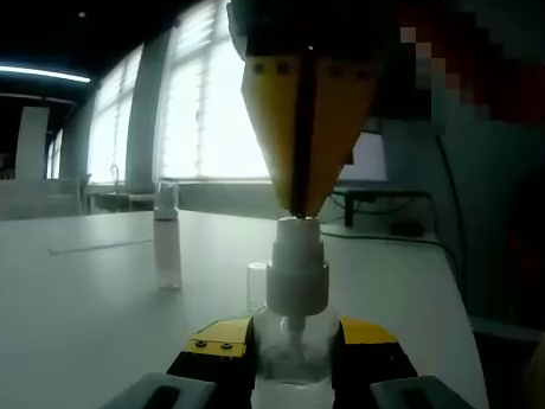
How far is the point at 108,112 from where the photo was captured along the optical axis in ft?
9.94

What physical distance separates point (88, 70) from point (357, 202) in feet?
15.30

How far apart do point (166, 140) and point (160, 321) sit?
2.26 meters

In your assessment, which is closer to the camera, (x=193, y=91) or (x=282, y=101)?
(x=282, y=101)

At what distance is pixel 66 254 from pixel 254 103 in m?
0.47

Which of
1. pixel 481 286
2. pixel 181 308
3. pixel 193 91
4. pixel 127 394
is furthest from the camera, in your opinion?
pixel 193 91

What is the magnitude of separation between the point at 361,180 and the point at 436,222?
395 millimetres

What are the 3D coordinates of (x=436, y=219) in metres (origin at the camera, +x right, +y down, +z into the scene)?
(0.714, 0.062, 0.937)

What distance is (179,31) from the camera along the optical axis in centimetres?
214.4

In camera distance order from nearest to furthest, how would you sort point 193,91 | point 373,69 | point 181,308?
point 373,69 → point 181,308 → point 193,91

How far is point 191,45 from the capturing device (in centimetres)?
200.1

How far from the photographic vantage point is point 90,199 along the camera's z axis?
217.8 centimetres

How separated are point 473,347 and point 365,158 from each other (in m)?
0.96

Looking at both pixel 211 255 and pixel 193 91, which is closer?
pixel 211 255

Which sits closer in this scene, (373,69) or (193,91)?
(373,69)

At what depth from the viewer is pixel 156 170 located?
2198 millimetres

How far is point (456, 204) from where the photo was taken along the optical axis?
0.88 metres

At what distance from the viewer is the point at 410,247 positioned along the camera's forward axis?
502 mm

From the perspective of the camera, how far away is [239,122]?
1.66 m

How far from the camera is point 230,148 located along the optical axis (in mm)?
1713

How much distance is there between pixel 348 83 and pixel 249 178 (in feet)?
4.97

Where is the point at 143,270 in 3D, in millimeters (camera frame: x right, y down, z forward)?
(-185, 93, 321)

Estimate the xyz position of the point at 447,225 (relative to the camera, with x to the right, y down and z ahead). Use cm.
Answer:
(75.7, 8.7, 90.8)
